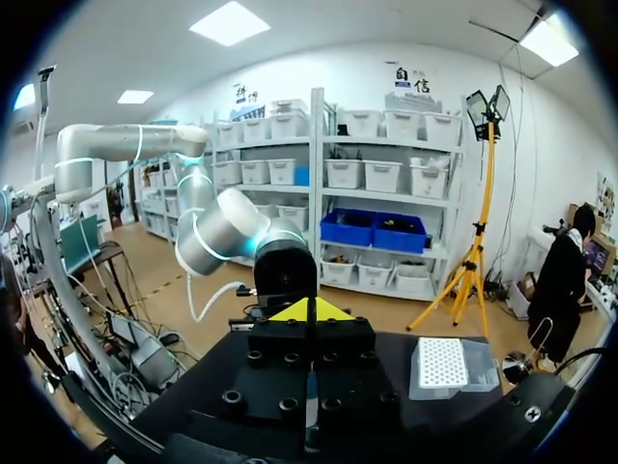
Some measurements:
The depth gap between the point at (348, 113) and the farther point at (172, 263) is 77 cm.
Of the two, the point at (242, 138) and the point at (386, 315), the farther is the point at (242, 138).
Compared with the point at (208, 271), the point at (151, 225) is farther from the lens by 279 cm.
From where the picture was taken, the point at (381, 136) is about 151 cm away.
The point at (242, 138) lies at a distance from the point at (381, 136) of about 134 cm.
The point at (208, 271) and the point at (151, 225) are 412 cm apart.
